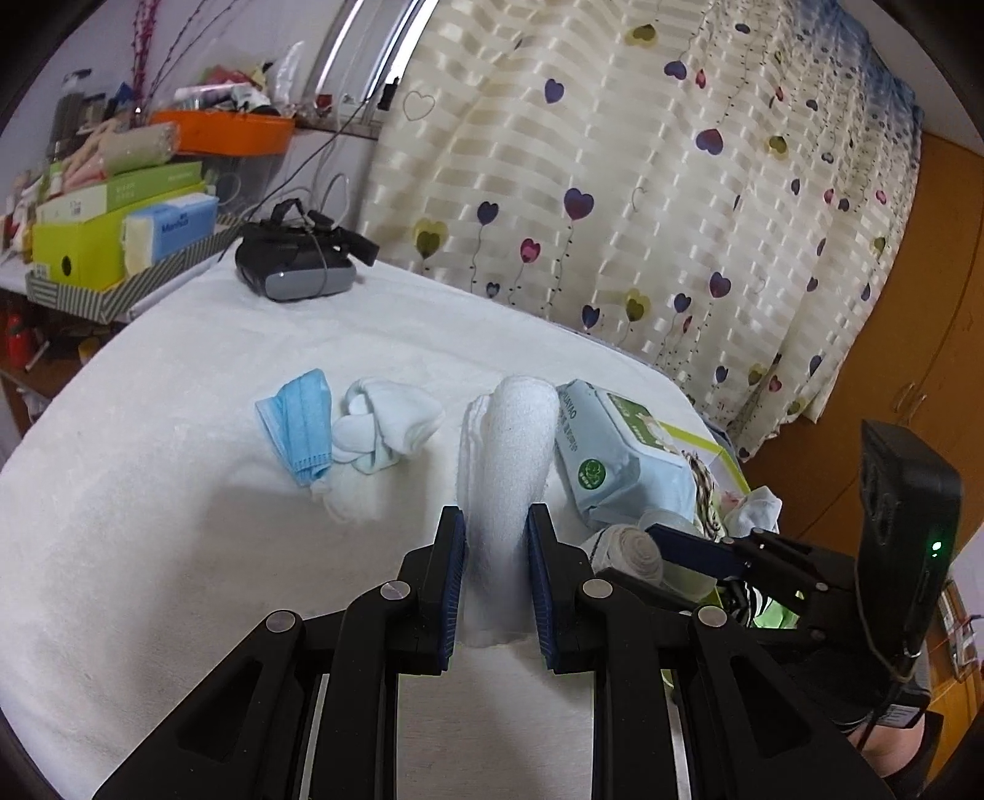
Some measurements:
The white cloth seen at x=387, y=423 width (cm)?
About 5.6 cm across.
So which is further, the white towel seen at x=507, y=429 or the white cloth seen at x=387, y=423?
Probably the white cloth.
